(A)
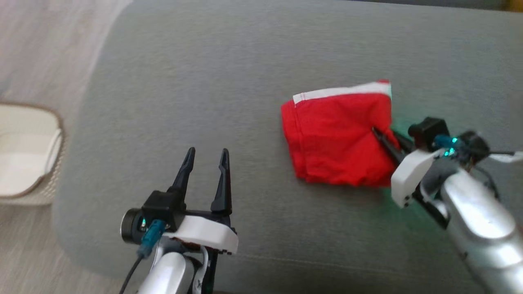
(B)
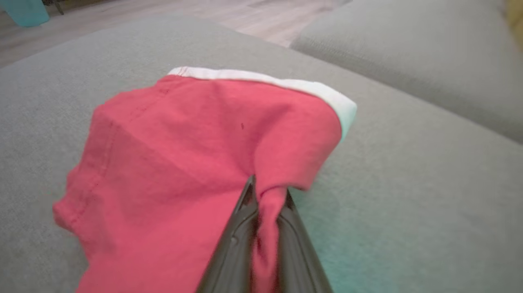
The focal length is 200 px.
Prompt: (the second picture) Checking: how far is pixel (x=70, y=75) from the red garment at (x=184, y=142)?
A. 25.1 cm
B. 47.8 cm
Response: A

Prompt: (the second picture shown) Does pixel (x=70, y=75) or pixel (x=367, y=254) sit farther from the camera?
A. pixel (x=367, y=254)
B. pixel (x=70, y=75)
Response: B

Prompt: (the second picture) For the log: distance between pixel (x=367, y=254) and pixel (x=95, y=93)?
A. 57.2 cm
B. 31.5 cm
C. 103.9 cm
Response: B

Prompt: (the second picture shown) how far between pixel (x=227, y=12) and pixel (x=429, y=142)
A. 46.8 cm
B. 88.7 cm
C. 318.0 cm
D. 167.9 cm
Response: D

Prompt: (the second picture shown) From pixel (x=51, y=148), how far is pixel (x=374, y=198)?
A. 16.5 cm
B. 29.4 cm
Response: B

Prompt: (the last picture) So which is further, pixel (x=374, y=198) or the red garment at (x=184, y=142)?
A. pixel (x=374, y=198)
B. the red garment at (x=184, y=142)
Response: A

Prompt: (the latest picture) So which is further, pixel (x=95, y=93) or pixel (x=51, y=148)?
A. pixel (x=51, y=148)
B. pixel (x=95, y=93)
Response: B

